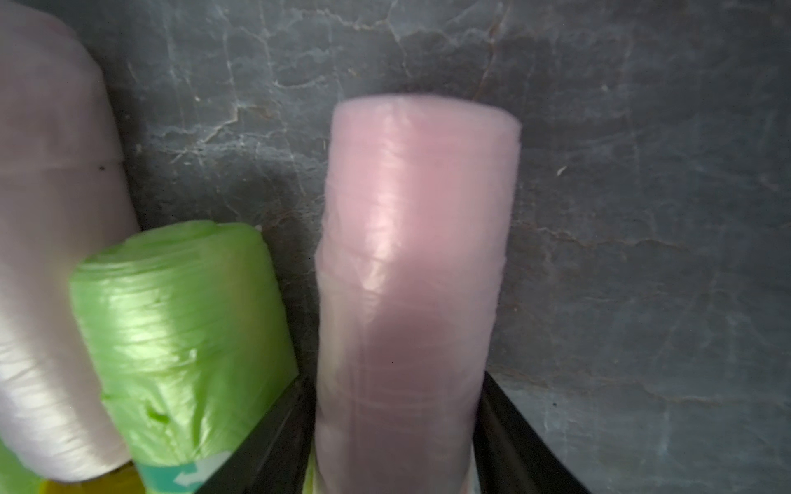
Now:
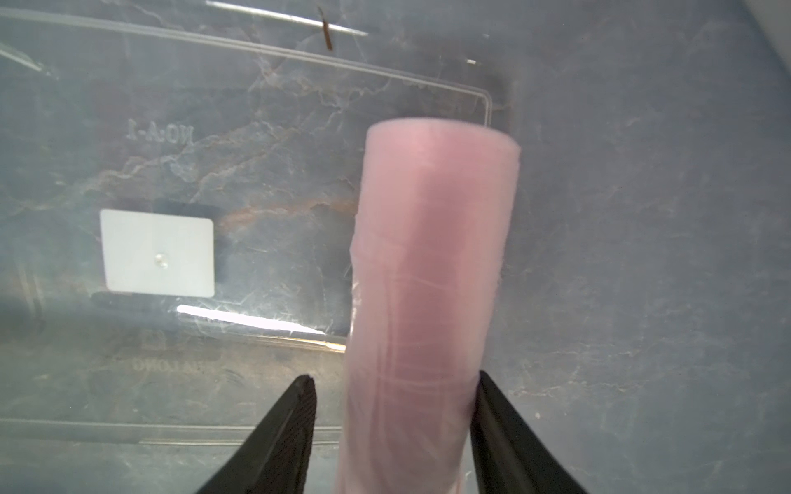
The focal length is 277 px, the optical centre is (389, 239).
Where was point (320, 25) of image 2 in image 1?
out of view
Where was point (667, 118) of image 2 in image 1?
out of view
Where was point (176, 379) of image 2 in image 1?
out of view
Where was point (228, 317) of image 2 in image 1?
out of view
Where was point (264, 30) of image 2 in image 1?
out of view
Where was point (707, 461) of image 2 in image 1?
out of view
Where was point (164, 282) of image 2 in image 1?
out of view
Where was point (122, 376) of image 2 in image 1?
out of view
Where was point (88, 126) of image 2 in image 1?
out of view
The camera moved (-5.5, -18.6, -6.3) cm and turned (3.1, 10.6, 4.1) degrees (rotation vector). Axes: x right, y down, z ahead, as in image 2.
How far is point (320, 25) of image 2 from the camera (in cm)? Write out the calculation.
Match in image 1: out of view, so can't triangulate
Estimated depth ≈ 10.3 cm
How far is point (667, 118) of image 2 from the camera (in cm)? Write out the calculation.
Match in image 1: out of view, so can't triangulate
Estimated depth ≈ 12.0 cm
